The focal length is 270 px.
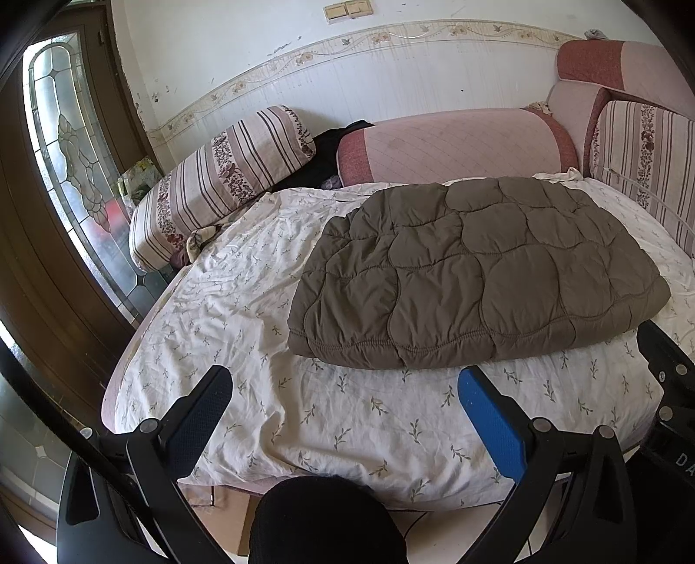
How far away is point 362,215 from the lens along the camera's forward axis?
42.7 centimetres

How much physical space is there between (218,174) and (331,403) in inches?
30.01

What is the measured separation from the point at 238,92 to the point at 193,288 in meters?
0.858

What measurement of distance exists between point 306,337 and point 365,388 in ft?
0.303

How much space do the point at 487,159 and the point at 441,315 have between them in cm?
64.8

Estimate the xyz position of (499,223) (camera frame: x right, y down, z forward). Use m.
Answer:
(0.200, -0.088, 0.301)

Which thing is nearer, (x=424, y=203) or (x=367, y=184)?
(x=424, y=203)

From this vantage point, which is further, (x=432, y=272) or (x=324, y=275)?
(x=324, y=275)

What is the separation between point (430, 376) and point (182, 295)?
61.3cm

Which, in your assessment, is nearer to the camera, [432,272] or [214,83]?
[432,272]

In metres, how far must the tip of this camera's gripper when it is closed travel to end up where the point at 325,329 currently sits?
0.162

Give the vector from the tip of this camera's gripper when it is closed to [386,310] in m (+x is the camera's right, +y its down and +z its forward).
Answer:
(0.044, -0.013, 0.156)

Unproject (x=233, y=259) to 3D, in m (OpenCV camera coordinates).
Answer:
(-0.309, -0.086, 0.681)

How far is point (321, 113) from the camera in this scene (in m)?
0.881

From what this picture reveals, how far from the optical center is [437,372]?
0.287 meters

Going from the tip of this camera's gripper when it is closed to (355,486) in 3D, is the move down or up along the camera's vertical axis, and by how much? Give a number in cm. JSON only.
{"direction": "down", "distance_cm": 15.2}

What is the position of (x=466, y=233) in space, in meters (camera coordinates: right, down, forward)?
(0.155, -0.074, 0.314)

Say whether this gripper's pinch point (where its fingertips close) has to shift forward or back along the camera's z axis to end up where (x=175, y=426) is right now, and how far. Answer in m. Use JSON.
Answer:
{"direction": "back", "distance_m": 0.067}

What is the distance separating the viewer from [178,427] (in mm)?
63

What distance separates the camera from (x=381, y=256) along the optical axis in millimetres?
337

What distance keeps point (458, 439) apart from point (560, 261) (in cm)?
23.5

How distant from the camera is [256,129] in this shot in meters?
0.733

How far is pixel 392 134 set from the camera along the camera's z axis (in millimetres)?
711

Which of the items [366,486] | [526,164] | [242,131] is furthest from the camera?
[242,131]

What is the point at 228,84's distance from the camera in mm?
802

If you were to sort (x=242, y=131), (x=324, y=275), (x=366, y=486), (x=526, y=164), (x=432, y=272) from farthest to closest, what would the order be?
(x=242, y=131) → (x=526, y=164) → (x=324, y=275) → (x=432, y=272) → (x=366, y=486)

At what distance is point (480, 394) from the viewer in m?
0.087
